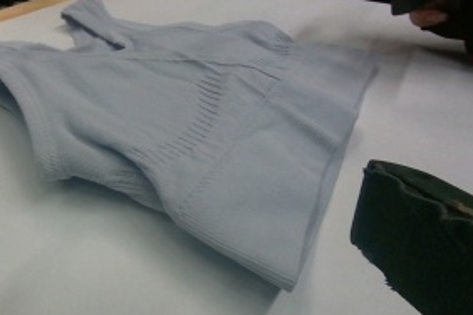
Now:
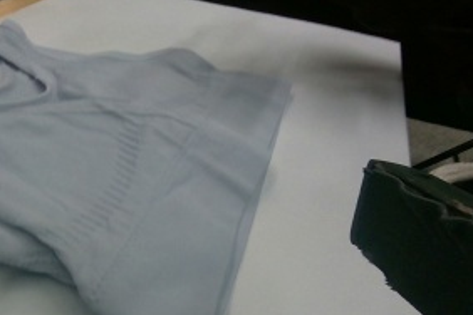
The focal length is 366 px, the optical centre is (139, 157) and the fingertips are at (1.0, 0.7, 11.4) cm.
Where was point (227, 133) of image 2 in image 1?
[311, 87]
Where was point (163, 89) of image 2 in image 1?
[241, 52]
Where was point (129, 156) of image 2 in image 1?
[211, 100]
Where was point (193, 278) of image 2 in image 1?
[278, 211]
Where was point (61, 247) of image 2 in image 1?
[147, 163]
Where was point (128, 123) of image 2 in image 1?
[209, 71]
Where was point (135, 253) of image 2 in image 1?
[220, 179]
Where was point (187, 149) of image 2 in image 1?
[270, 98]
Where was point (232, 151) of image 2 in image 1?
[317, 104]
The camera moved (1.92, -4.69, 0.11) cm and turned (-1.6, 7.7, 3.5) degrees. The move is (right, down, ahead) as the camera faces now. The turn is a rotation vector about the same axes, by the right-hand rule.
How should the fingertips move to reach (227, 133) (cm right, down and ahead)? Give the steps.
Same point in image 1: (311, 87)
Lens distortion: small
With the camera's turn undone = (311, 87) rotated by (1.6, -7.7, -3.5) degrees = (250, 72)
Disparity in y = 72 - 133 = -61 px
Pixels from centre = 72 - 157 = -85 px
Depth = (focal length * move down - pixels from centre * move ahead) / disparity = (366 * (-4.69) - (-85) * 0.11) / (-61) = (-1716.54 - (-9.35)) / (-61) = -1707.19 / (-61) = 28.0 cm
Right of the camera = (x - centre x) * depth / focal length = (227 - 139) * 28.0 / 366 = 6.7 cm
Down from the camera = (y - centre y) * depth / focal length = (133 - 157) * 28.0 / 366 = -1.8 cm
Offset = (right, down, depth) - fingertips = (6.7, -1.8, 28.0) - (1.0, 0.7, 11.4) = (5.7, -2.5, 16.6) cm
Between the fingers? no
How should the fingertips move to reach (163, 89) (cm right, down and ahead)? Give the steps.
Same point in image 1: (241, 52)
Lens distortion: small
With the camera's turn undone = (241, 52) rotated by (1.6, -7.7, -3.5) degrees = (184, 39)
Disparity in y = 39 - 89 = -50 px
Pixels from centre = 39 - 157 = -118 px
Depth = (focal length * move down - pixels from centre * move ahead) / disparity = (366 * (-4.69) - (-118) * 0.11) / (-50) = (-1716.54 - (-12.98)) / (-50) = -1703.56 / (-50) = 34.1 cm
Right of the camera = (x - centre x) * depth / focal length = (163 - 139) * 34.1 / 366 = 2.2 cm
Down from the camera = (y - centre y) * depth / focal length = (89 - 157) * 34.1 / 366 = -6.3 cm
Offset = (right, down, depth) - fingertips = (2.2, -6.3, 34.1) - (1.0, 0.7, 11.4) = (1.2, -7.0, 22.7) cm
Between the fingers? no
